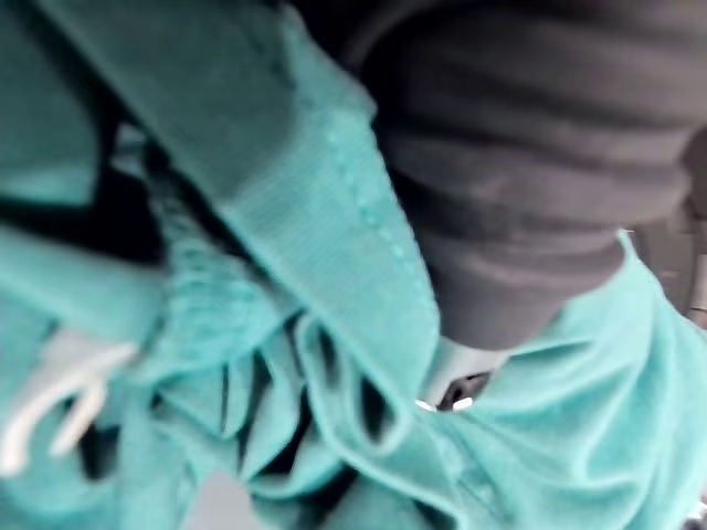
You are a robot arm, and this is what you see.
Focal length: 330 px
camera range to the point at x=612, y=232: 0.065 m
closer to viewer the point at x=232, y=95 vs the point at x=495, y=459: the point at x=232, y=95
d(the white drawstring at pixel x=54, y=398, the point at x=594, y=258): 0.101 m
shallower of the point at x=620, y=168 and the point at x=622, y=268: the point at x=620, y=168
